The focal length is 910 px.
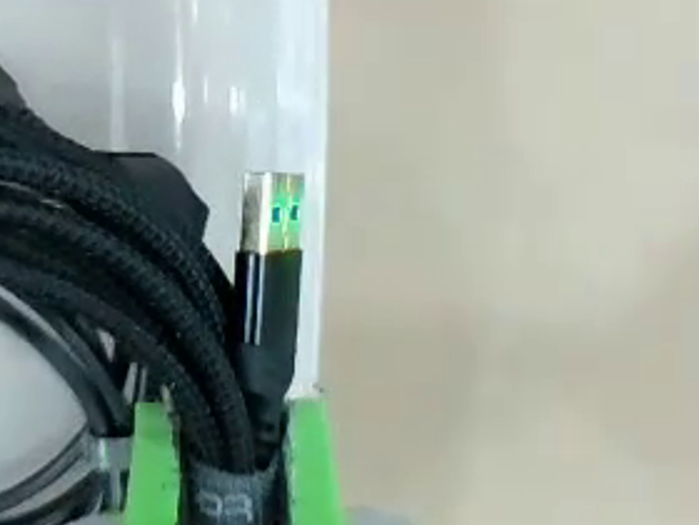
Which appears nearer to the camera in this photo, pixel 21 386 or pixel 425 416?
pixel 21 386

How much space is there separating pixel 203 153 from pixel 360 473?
13.6 cm

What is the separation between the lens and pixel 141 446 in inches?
5.14

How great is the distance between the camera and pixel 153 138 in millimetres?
291

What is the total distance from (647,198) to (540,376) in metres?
0.082

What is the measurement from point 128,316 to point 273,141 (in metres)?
0.084

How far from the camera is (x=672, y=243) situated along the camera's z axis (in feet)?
1.172

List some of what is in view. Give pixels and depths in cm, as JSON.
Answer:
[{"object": "metal plug", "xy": [270, 226], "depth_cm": 13.1}]

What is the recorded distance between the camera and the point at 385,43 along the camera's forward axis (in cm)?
31.5

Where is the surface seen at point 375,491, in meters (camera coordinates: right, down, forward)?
(0.011, 0.088, 0.344)

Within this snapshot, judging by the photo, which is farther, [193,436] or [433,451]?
[433,451]

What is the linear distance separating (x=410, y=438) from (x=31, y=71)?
193 mm

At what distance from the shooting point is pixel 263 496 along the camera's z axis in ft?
0.449

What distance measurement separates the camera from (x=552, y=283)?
1.138ft

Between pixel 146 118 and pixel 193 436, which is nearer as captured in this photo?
pixel 193 436

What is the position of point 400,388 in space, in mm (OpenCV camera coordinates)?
(20, 47, 339)

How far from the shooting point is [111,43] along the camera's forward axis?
0.283 m

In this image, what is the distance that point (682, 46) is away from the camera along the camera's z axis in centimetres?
34.4
